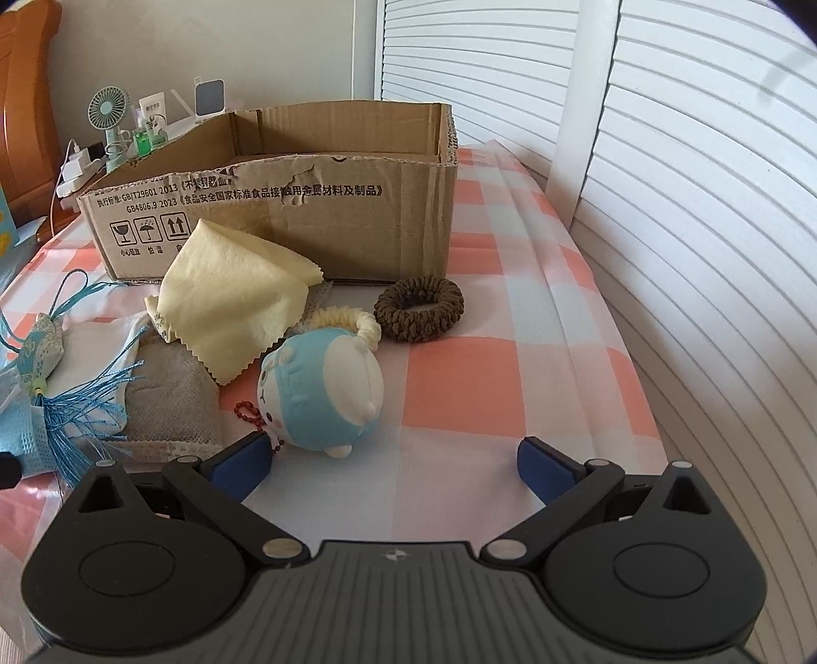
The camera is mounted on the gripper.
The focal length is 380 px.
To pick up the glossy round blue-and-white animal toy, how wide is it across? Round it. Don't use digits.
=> Four centimetres.
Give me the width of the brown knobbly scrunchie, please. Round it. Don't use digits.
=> Five centimetres.
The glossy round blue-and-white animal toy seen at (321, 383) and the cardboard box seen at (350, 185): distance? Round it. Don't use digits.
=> Eleven centimetres.
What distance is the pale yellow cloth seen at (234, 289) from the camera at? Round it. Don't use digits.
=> Seventeen centimetres.
